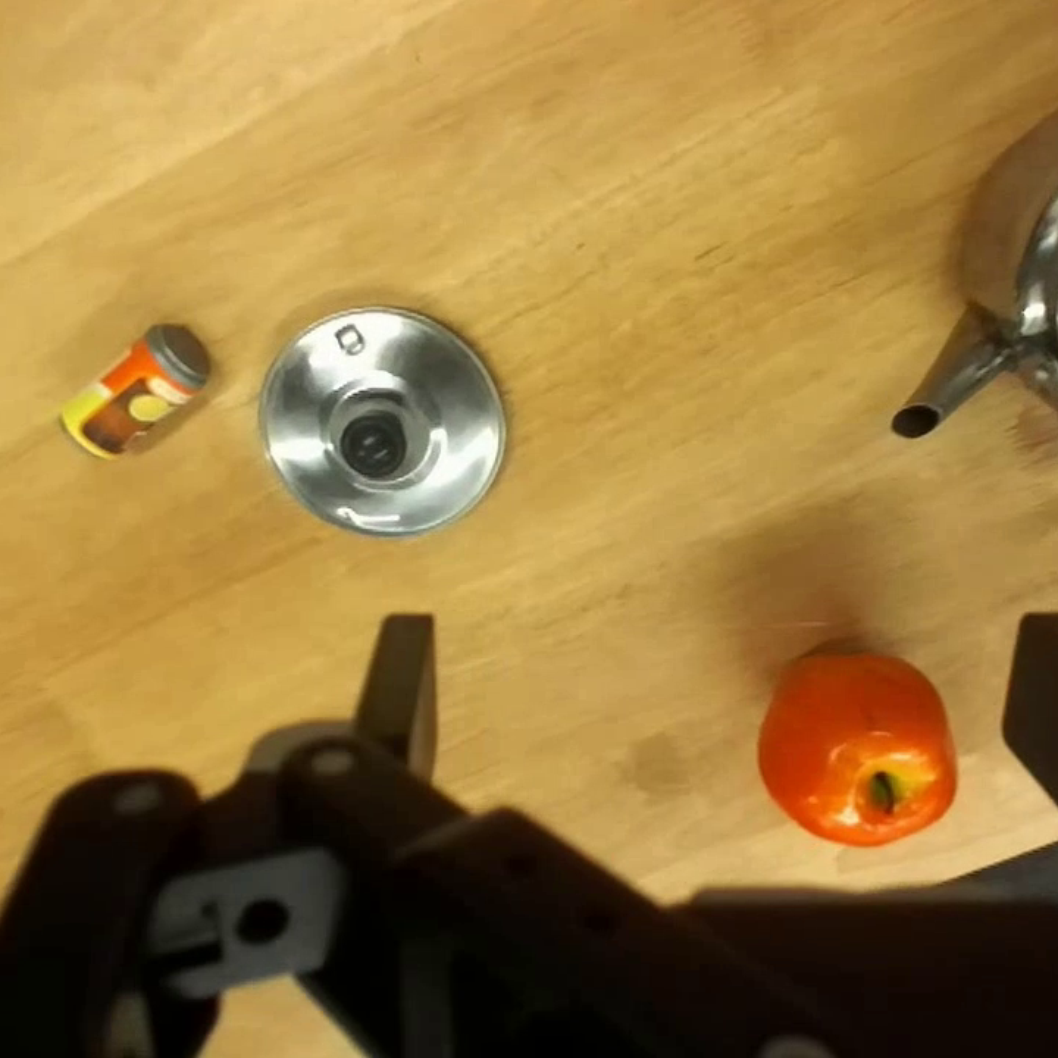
Prompt: The small orange-and-yellow cylinder: which way does the red-orange apple have to move to get there, right or left?
Response: left

Prompt: For the small orange-and-yellow cylinder to end up at the lid, does it shift right or left?
Response: right

Prompt: Taking the tea pot at x=1051, y=222 as the starting point, is the lid up or down in the frame?
Response: down

Prompt: Tell me the move, in the camera's own directions (left/right, up/down, forward/back), that brings the tea pot at x=1051, y=222 to where the red-orange apple at x=858, y=750 is.
Response: left: 3.8 cm; down: 17.7 cm; forward: 7.1 cm

Prompt: With the gripper fingers opening to 6 cm, is the red-orange apple narrow enough to fit between them?
Response: no

Prompt: Is the small orange-and-yellow cylinder over 6.4 cm wide?
Response: no

Prompt: To drag the small orange-and-yellow cylinder across to the tea pot at x=1051, y=222, does it go up or down in the image?
Response: up

